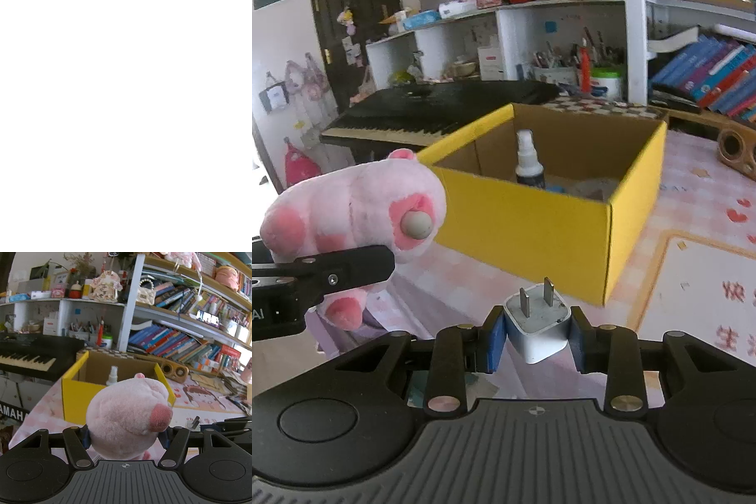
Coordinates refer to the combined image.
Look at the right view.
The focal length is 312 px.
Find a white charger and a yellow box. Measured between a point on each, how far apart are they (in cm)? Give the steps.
White charger: at (538, 320), depth ≈ 12.4 cm
Yellow box: at (546, 229), depth ≈ 26.5 cm
Gap across the image ≈ 4.3 cm
Depth gap = 26.5 - 12.4 = 14.1 cm
Total distance = sqrt(gap across the image^2 + depth gap^2) = sqrt(4.3^2 + 14.1^2) = 14.7 cm
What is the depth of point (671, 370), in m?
0.073
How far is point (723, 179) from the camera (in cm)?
45.7
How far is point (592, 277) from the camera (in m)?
0.272
